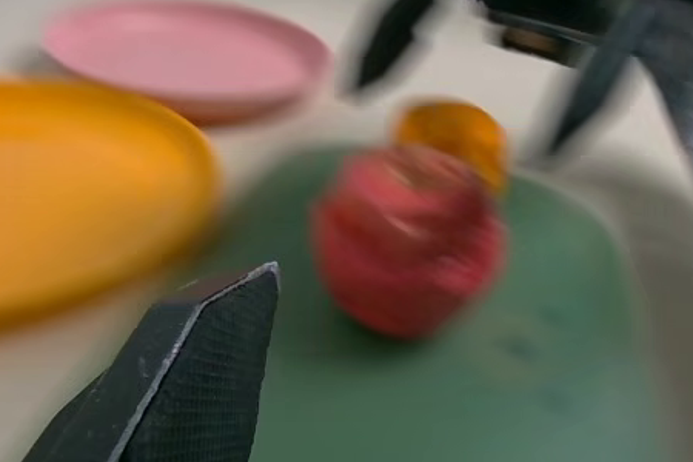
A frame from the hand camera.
<question>open gripper how much for the apple at x=405, y=237? A rough figure will do. Tell me briefly.</question>
<answer>The apple at x=405, y=237: about 74 millimeters.</answer>
